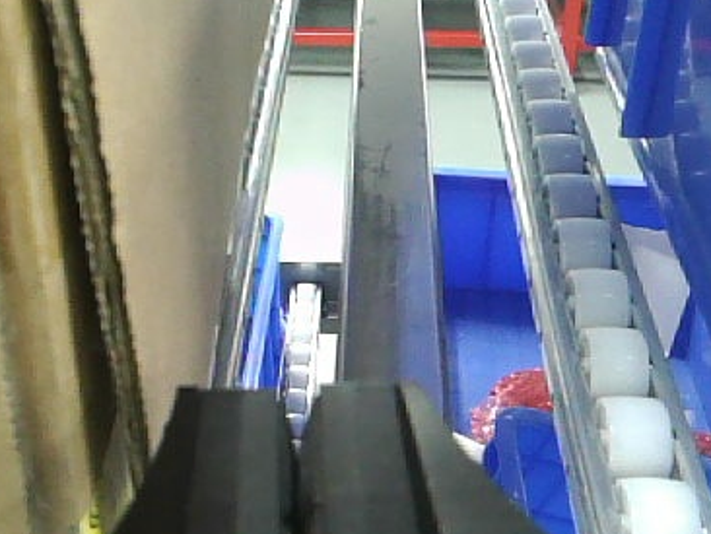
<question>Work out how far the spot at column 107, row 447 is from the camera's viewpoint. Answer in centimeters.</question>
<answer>From where the picture was taken, the spot at column 107, row 447 is about 14.1 centimeters away.</answer>
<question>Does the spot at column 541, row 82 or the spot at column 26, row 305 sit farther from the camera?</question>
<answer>Looking at the spot at column 541, row 82 and the spot at column 26, row 305, the one further back is the spot at column 541, row 82.</answer>
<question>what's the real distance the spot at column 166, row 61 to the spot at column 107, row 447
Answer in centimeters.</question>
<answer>The distance separating the spot at column 166, row 61 and the spot at column 107, row 447 is roughly 6.2 centimeters.</answer>
